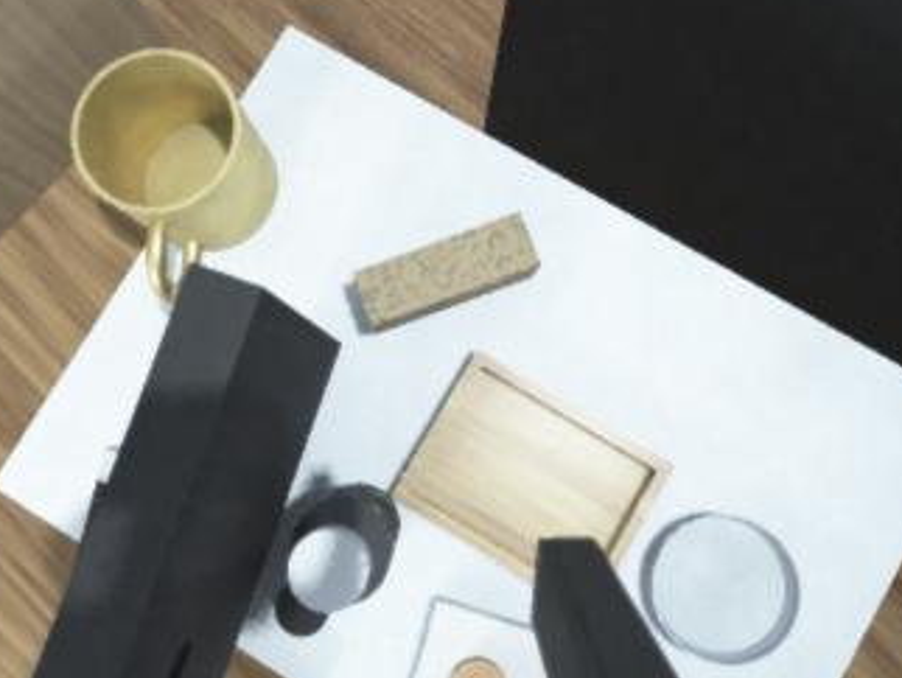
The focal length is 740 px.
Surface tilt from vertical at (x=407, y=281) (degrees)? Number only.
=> 90
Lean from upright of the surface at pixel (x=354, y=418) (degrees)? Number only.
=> 90
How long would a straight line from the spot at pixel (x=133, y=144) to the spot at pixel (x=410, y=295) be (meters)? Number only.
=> 0.170
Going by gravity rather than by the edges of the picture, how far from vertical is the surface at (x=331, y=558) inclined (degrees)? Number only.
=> 90
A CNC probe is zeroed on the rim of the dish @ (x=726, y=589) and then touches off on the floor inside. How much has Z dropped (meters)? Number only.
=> 0.011
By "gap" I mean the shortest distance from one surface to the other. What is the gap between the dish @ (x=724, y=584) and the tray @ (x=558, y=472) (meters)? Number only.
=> 0.014
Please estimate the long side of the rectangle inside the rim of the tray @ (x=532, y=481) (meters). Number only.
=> 0.102
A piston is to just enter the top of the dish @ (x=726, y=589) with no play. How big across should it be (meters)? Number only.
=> 0.071
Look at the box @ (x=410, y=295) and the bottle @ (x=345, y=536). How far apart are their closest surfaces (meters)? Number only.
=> 0.079
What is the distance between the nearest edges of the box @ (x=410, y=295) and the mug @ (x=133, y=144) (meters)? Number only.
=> 0.063
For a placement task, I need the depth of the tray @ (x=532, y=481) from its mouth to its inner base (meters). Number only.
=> 0.010
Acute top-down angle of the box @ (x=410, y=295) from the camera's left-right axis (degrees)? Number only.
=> 20
